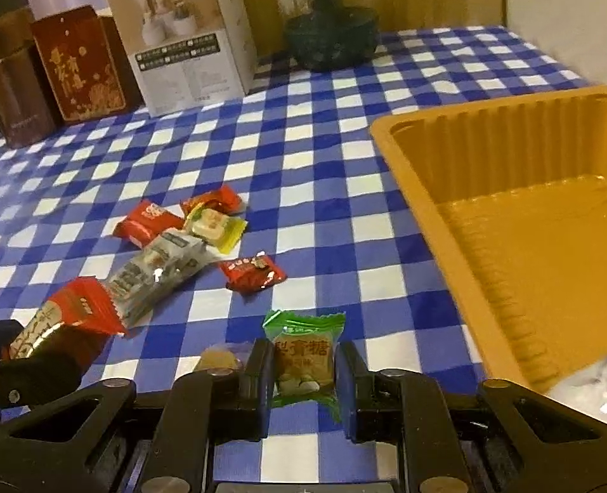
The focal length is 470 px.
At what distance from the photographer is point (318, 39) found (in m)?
0.547

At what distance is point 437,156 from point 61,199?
0.378m

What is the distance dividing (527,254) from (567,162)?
0.102 m

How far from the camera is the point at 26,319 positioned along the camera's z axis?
324 mm

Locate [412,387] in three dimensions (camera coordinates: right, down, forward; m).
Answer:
(0.021, 0.028, 0.089)

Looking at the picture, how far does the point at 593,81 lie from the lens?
0.451 metres

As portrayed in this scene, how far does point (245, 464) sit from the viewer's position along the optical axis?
21.2 centimetres

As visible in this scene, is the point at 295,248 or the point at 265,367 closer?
the point at 265,367

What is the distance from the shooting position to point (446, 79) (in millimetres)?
506

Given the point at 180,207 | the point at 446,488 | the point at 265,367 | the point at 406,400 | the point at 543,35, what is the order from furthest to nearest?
the point at 543,35 > the point at 180,207 > the point at 265,367 > the point at 406,400 > the point at 446,488

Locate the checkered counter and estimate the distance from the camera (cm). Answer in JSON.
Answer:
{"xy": [318, 155], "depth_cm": 42.5}

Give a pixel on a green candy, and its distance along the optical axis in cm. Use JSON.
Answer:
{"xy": [304, 358], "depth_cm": 13.3}

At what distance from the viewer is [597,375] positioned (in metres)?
0.185

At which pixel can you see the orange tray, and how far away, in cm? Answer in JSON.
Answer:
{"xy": [439, 174], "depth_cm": 32.3}

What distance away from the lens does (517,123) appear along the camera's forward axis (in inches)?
12.22

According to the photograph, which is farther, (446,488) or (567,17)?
(567,17)

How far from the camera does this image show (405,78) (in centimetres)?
53.0

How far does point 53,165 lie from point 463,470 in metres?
0.591

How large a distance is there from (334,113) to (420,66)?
0.154 metres

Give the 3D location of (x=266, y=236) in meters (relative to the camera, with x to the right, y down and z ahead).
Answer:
(-0.027, -0.007, 0.348)
